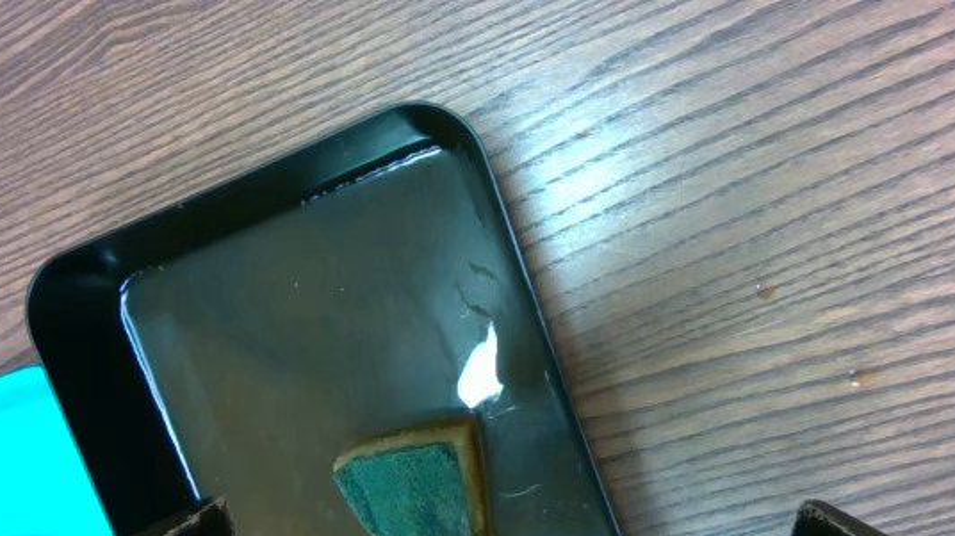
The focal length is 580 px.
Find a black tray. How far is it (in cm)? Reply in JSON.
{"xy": [303, 312], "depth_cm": 23.8}
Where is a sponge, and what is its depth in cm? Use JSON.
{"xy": [410, 474], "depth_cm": 21.2}
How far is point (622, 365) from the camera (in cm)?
22.6
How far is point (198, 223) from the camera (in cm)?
21.7
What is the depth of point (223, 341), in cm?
24.4
